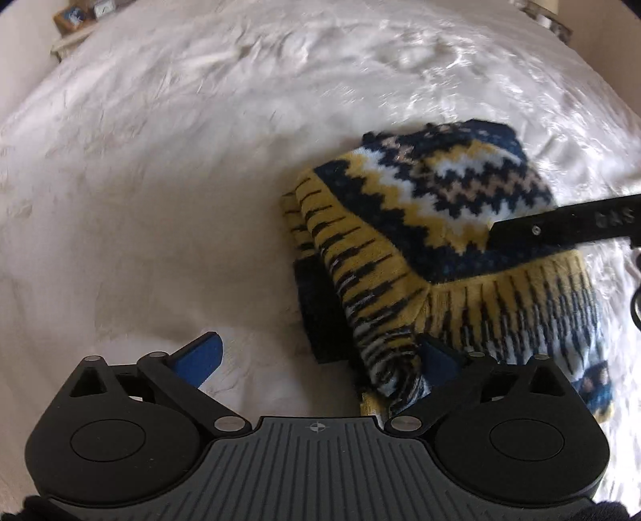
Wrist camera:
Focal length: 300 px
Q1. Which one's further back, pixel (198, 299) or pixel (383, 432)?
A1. pixel (198, 299)

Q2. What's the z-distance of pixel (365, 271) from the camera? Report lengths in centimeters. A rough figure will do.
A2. 15 cm

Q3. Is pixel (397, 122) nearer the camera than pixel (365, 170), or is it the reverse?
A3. pixel (365, 170)

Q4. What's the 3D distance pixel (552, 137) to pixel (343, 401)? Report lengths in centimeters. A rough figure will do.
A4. 42 cm

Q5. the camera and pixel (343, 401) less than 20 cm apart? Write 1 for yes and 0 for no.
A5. 1

